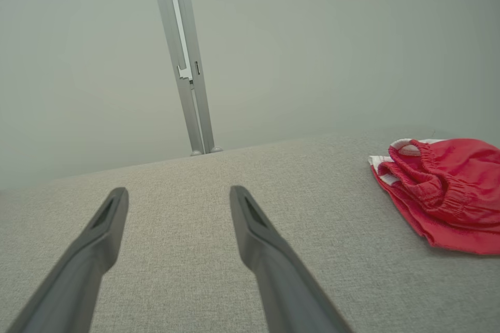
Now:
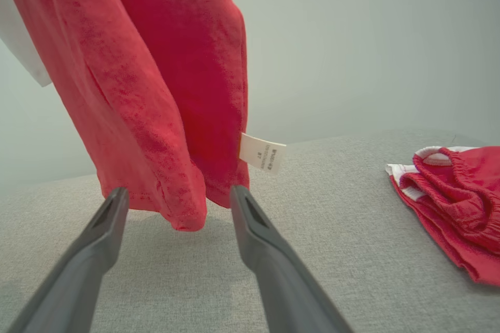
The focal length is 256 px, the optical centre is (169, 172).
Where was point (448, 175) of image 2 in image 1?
[418, 163]
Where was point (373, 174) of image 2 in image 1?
[357, 165]
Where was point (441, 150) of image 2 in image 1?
[412, 142]
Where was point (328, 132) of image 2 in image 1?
[325, 130]
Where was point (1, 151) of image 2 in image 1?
[17, 150]
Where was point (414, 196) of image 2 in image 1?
[390, 181]
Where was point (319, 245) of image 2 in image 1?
[307, 222]
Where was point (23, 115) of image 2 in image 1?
[38, 116]
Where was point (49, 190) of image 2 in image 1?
[68, 184]
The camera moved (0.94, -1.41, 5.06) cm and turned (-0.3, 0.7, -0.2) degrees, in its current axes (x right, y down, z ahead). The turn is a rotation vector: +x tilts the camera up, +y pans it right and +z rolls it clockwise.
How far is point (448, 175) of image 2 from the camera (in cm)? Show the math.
Same point in image 1: (418, 163)
Lens distortion: too large to triangulate
Depth by eye ≈ 24.0 cm
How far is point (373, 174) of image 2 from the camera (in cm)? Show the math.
Same point in image 1: (357, 165)
Lens distortion: small
Without the rotation = (357, 165) rotated by (0.3, -0.7, 0.2) degrees = (352, 164)
Parallax in x = 352 - 373 = -21 px
Pixels from centre = 352 - 169 = 183 px
Depth = (focal length · move right - pixels from centre · move ahead) / parallax = (256 · 0.94 - 183 · 5.06) / (-21) = (240.64 - 925.98) / (-21) = -685.34 / (-21) = 32.6 cm
